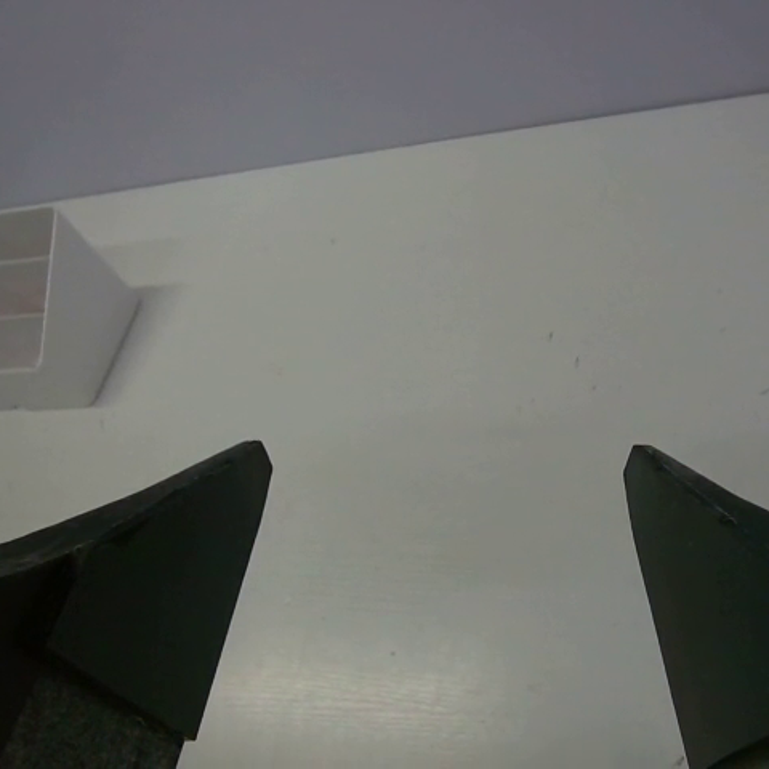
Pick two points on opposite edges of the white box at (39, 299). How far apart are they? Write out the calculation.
True size ≈ 19.7 cm
Endpoints: (39, 209), (39, 409)
Size in pixels = 409 − 209 = 200 px
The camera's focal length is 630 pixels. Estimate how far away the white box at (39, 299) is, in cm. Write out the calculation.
Distance from the camera = focal length × true size / size in pixels = 630 × 19.7 / 200 = 62.1 cm
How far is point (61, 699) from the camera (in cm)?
7.6
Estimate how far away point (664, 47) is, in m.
0.62
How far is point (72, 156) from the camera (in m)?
0.79
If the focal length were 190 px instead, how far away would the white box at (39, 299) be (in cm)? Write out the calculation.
Distance from the camera = focal length × true size / size in pixels = 190 × 19.7 / 200 = 18.7 cm
